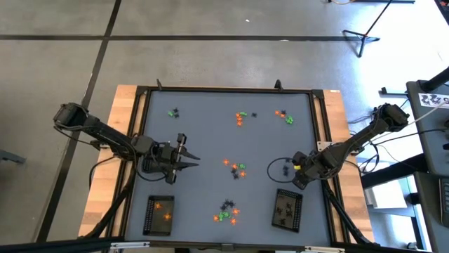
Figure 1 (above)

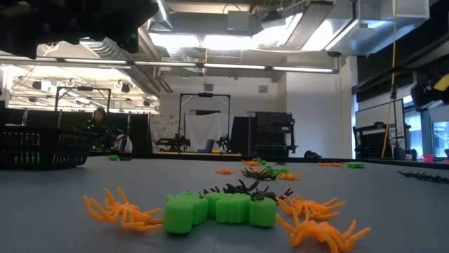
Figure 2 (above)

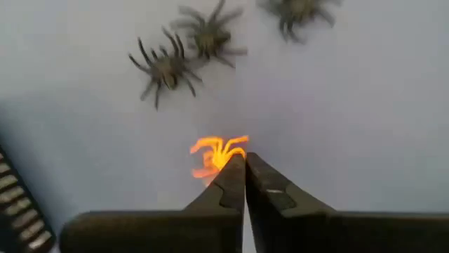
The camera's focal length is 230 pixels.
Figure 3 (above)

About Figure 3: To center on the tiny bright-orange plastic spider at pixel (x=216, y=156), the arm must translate left.
